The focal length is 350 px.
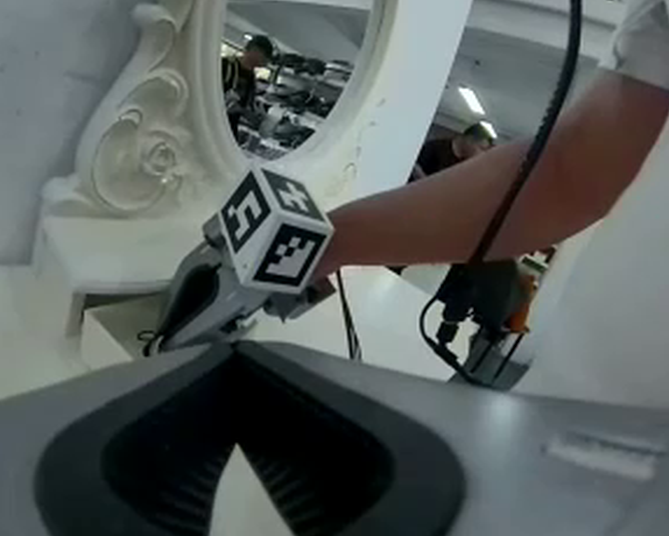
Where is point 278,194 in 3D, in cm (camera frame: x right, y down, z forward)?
(-4.1, -5.5, 26.1)

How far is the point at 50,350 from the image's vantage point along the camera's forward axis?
0.303m

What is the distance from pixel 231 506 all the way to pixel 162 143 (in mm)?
405

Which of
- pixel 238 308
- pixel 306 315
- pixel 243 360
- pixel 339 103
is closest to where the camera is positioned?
pixel 243 360

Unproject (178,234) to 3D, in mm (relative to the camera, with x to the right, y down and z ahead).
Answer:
(-216, -42, 461)

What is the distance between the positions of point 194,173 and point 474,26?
343.3 centimetres

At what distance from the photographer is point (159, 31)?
0.989 feet

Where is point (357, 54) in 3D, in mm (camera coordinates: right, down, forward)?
(78, -478, 730)

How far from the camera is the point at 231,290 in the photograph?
1.009ft

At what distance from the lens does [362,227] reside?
0.323 meters

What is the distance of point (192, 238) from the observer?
47.1 centimetres

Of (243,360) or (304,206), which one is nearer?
(243,360)

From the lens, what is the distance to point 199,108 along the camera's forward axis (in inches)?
15.76

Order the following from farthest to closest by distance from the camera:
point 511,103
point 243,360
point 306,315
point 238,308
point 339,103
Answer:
1. point 511,103
2. point 339,103
3. point 306,315
4. point 238,308
5. point 243,360

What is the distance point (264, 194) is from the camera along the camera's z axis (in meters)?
0.256

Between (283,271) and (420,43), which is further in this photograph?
(420,43)

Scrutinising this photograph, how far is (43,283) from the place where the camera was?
1.095 ft

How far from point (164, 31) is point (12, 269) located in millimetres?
374

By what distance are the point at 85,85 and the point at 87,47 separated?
0.047 m

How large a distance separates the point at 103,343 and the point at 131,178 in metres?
0.214

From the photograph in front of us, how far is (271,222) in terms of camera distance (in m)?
0.247

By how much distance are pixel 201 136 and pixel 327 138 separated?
0.379m
